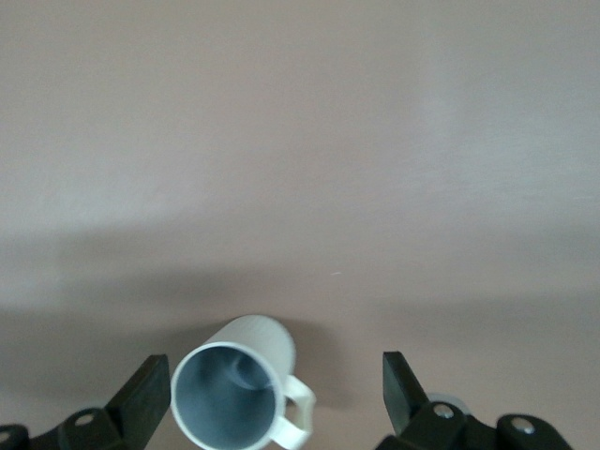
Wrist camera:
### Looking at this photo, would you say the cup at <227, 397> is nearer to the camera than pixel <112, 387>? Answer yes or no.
yes

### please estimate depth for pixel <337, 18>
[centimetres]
33.8 cm, roughly.

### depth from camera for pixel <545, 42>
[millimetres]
It's 321 mm away.

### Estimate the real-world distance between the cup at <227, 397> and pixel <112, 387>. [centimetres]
My estimate is 14.3 cm.

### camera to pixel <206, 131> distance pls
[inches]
Maybe 13.8 in.

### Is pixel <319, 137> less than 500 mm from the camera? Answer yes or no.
yes

